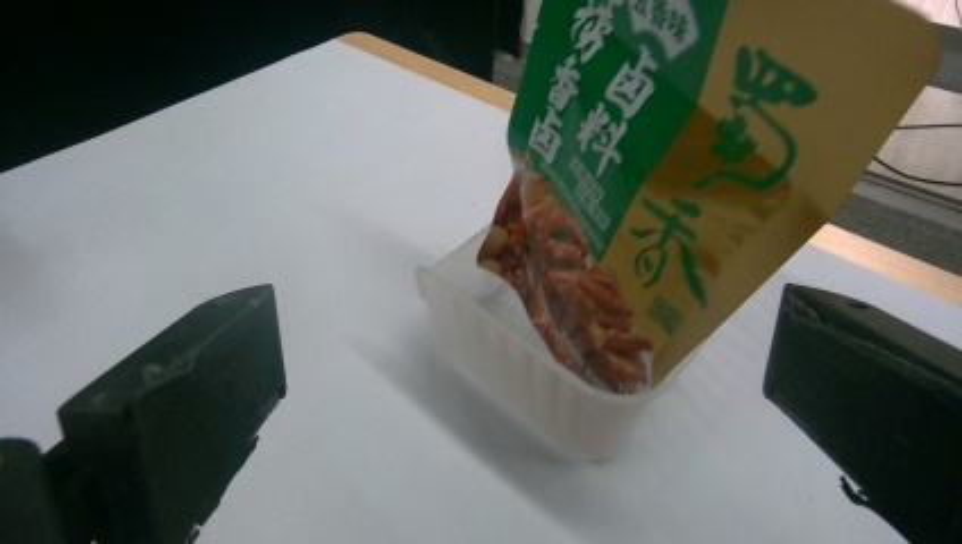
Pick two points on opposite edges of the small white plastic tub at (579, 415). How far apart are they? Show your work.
Real size ≈ 13.1 cm
Edge pixels: (418, 276), (636, 415)
Size in pixels = √((636 − 418)² + (415 − 276)²) = 259 px
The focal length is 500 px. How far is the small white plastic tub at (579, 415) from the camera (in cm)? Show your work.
Depth = focal length × real size ÷ size in pixels = 500 × 13.1 ÷ 259 = 25.3 cm
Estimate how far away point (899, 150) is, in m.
1.519
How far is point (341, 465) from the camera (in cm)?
26.8
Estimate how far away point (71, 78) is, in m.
0.764
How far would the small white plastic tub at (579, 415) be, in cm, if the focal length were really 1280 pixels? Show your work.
Depth = focal length × real size ÷ size in pixels = 1280 × 13.1 ÷ 259 = 64.7 cm
